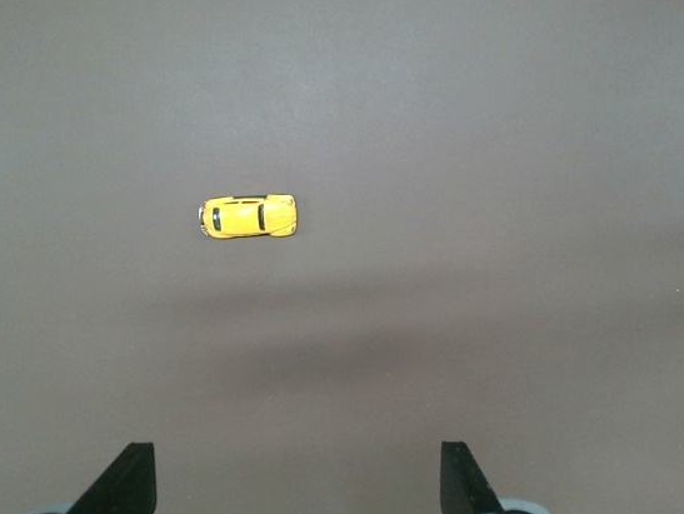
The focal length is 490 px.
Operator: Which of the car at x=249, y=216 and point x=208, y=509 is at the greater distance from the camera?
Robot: Point x=208, y=509 is deeper.
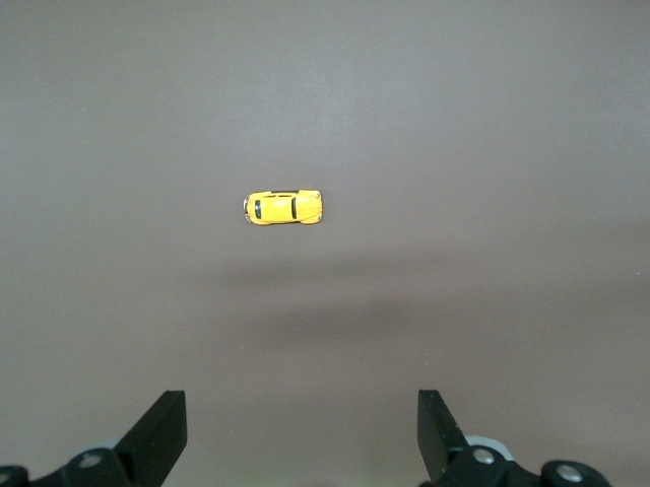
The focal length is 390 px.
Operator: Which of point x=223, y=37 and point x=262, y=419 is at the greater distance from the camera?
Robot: Point x=262, y=419 is deeper.
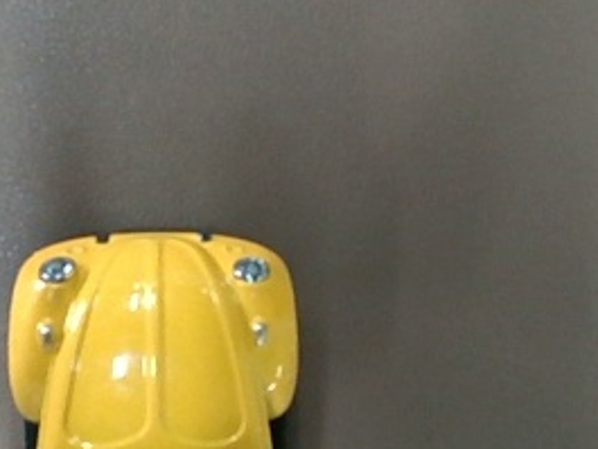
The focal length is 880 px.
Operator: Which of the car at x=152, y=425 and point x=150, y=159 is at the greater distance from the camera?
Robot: Point x=150, y=159 is deeper.
